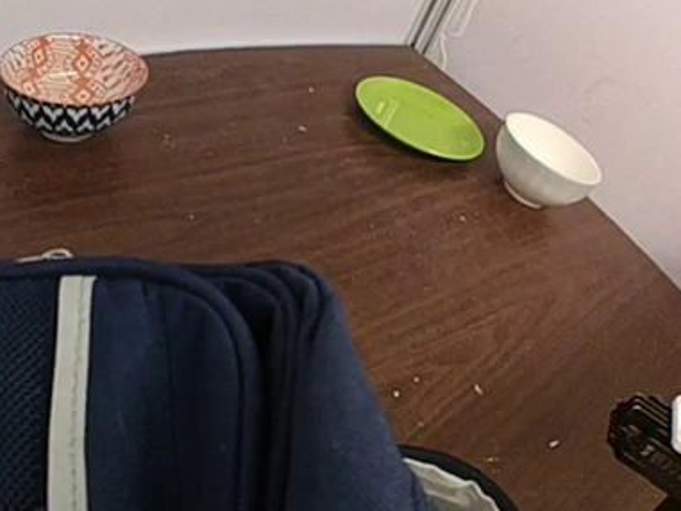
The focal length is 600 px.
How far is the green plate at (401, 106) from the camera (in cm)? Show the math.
Real span ≈ 15.3 cm
Edges: (358, 87), (483, 150)
Span in the image = sqrt((483 - 358)^2 + (150 - 87)^2) = 140 px
Depth = focal length * real span / span in the image = 600 * 15.3 / 140 = 65.6 cm
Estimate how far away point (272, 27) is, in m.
0.659
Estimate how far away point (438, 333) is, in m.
0.435
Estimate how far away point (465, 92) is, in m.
0.769
